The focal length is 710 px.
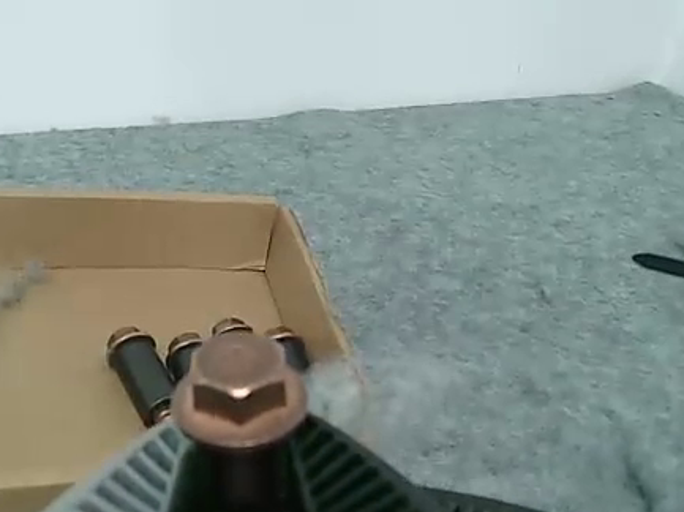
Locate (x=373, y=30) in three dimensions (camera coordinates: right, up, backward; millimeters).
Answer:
(24, 173, -566)

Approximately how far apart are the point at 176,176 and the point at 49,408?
205mm

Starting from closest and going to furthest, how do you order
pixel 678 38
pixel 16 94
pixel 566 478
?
pixel 566 478, pixel 16 94, pixel 678 38

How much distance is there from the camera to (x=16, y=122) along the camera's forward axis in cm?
47.1

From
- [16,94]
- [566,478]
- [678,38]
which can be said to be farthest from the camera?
[678,38]

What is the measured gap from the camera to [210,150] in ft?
1.593

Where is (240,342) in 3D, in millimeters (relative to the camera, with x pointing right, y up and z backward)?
(-16, -14, -113)

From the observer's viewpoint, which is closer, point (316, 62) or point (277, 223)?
point (277, 223)

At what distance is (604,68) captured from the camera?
71.8cm

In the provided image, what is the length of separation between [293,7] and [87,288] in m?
0.273

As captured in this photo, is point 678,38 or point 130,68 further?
point 678,38

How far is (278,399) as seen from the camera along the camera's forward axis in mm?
110

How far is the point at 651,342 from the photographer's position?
397 millimetres

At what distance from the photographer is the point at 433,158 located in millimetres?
521

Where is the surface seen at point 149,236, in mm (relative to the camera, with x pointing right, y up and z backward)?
(-98, 10, -361)

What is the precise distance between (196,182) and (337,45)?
17.7 cm

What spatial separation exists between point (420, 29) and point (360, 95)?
68 millimetres

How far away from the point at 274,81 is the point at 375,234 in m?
0.177

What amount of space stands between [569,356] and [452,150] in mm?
206

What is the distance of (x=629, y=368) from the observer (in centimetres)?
37.7

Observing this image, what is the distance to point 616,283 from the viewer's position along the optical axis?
17.24 inches

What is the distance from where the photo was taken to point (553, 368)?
1.204ft

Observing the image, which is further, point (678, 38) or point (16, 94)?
point (678, 38)
